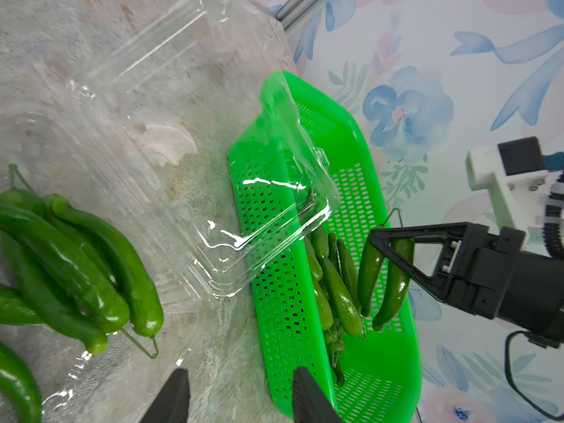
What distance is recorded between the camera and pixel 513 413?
1.783ft

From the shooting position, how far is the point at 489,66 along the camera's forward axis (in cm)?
48.3

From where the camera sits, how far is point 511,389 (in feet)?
1.764

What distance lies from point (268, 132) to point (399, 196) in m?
0.392

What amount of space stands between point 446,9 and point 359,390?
0.562 meters

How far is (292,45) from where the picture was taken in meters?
0.630

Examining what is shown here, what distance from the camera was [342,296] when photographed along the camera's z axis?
0.321 m

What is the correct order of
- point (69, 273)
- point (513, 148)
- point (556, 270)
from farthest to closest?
point (513, 148) → point (556, 270) → point (69, 273)

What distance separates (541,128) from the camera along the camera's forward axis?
46.5 centimetres

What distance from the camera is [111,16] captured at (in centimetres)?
25.2

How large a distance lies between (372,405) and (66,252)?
36.1cm

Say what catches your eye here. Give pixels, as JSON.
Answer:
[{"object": "clear container", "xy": [152, 210]}]

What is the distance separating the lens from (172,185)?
0.261 m

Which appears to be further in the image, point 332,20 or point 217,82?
point 332,20

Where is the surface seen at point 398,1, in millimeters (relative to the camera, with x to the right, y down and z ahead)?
(197, -342, 527)

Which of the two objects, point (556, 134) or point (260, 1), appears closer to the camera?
point (556, 134)

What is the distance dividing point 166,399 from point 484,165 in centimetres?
30.7

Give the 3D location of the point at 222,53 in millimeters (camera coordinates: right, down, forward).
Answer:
(-86, -207, 385)
